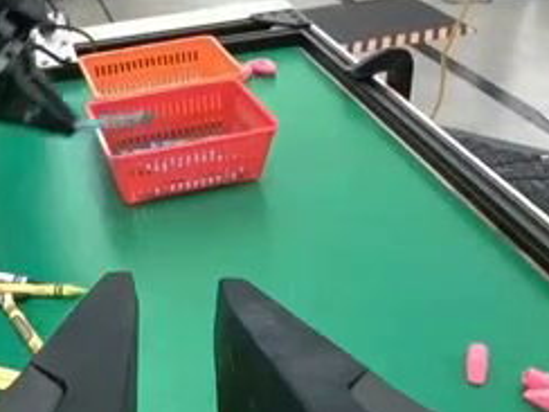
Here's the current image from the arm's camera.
Please tell me the depth of pixel (246, 332) as seen from the camera.

Somewhere near 86 mm.

I'm trying to tell which is farther from the camera, pixel (102, 293) or pixel (16, 21).

Pixel (16, 21), I'd say.

Looking at this photo, what's the depth of pixel (282, 383)?

It's roughly 75 mm from the lens.

Please give distance of pixel (246, 332) from pixel (28, 91).

About 475 mm.

How far away does pixel (399, 332) sit from the point where this was shot?

Pixel (399, 332) sits about 519 mm away.

